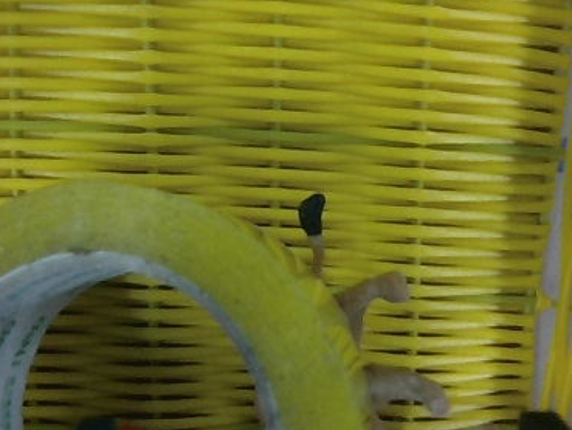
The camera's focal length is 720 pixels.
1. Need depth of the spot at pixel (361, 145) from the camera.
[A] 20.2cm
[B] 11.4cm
A
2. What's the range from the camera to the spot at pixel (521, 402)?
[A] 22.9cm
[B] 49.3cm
A
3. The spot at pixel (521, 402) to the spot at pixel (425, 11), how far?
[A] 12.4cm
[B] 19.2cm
A
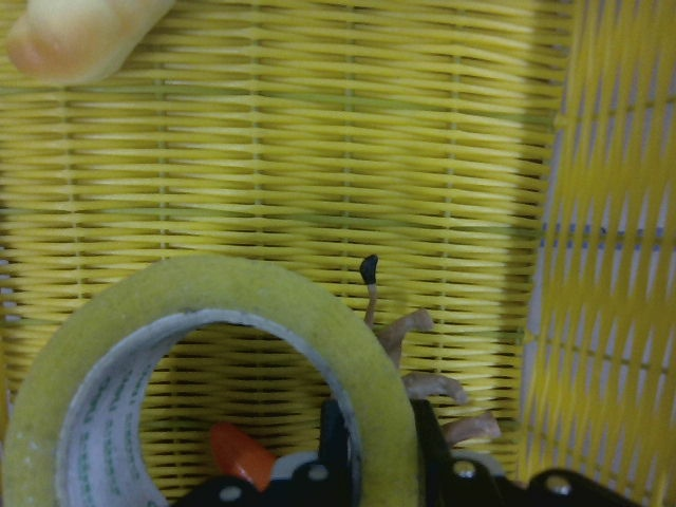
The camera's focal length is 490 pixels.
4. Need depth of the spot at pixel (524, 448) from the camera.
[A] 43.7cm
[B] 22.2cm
B
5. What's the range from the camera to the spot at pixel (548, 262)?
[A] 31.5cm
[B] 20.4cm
B
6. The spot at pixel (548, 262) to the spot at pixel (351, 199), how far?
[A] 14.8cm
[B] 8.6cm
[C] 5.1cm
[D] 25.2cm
B
